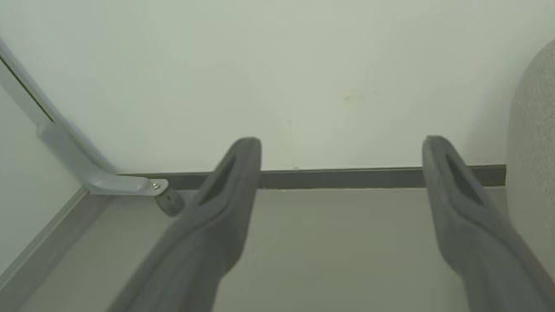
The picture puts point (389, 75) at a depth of 57 centimeters.
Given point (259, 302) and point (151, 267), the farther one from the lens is point (259, 302).
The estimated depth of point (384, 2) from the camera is 50 centimeters.
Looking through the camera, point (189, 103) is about 76 centimeters away.
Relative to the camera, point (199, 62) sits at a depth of 69 centimeters.
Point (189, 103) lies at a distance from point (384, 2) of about 40 centimeters.
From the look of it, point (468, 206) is 8 centimeters from the camera.
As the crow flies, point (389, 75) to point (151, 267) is 55 centimeters.
